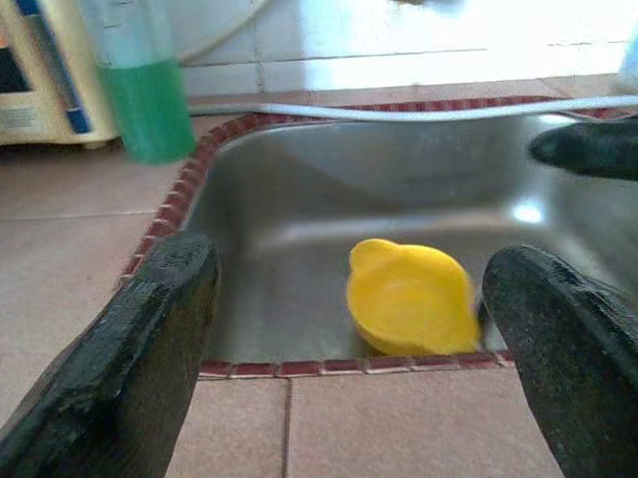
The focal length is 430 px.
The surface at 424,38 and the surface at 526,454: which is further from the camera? The surface at 424,38 is farther.
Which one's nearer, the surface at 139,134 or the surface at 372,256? I'd say the surface at 139,134.
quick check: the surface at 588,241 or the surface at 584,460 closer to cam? The surface at 584,460 is nearer the lens.
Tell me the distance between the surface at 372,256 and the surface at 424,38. It's about 26.7 cm.
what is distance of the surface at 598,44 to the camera I'd estimate 48.9 cm.
